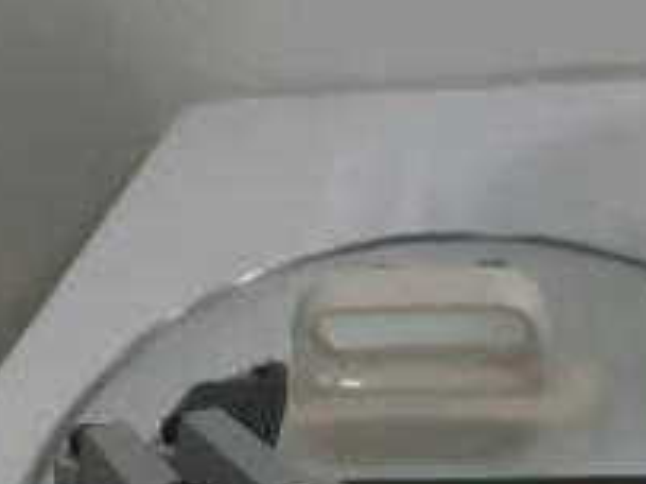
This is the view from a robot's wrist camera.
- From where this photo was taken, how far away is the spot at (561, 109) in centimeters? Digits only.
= 62.2
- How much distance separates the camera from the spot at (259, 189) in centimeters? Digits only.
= 58.2
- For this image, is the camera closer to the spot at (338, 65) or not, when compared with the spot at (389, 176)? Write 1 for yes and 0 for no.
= 0
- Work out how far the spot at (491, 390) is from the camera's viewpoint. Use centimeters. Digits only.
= 35.2
